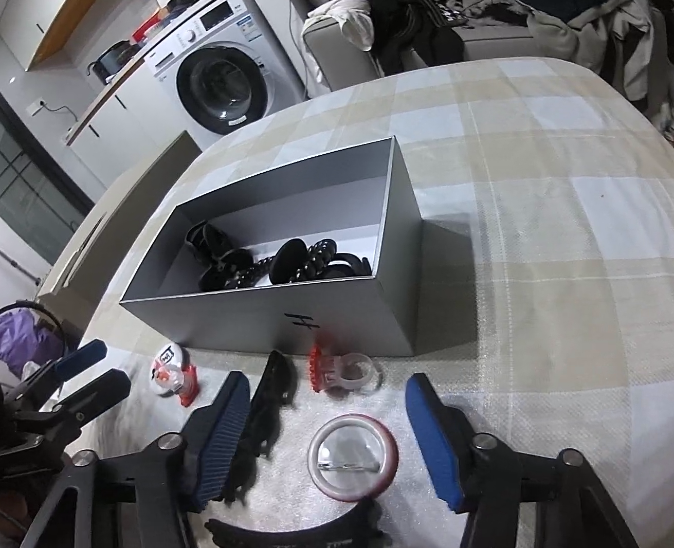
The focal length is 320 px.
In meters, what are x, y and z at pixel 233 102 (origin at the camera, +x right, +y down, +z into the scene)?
(-0.482, -0.819, 1.285)

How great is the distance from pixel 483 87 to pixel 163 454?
41.5 centimetres

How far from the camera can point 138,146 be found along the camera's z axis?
5.211 ft

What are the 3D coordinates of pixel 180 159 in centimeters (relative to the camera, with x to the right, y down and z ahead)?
(-33.0, -24.9, 58.6)

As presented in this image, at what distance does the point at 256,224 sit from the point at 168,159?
47.5 cm

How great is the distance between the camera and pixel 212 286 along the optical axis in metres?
0.221

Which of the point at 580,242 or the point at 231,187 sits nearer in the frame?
the point at 580,242

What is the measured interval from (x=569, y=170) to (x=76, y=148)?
2.672 m

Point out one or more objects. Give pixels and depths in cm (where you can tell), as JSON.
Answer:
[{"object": "red flower ring", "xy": [338, 373]}, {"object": "grey open box", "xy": [269, 319], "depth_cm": 14.6}]

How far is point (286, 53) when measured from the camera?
42.67 inches

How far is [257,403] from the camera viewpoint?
0.156m

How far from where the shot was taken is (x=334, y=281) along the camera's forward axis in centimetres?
11.2

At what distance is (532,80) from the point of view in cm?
27.5

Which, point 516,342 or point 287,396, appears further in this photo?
point 287,396

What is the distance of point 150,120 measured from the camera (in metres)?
1.420

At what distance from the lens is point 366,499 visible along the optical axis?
0.364 feet

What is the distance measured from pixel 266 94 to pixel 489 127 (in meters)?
1.180

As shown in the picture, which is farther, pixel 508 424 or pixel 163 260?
pixel 163 260
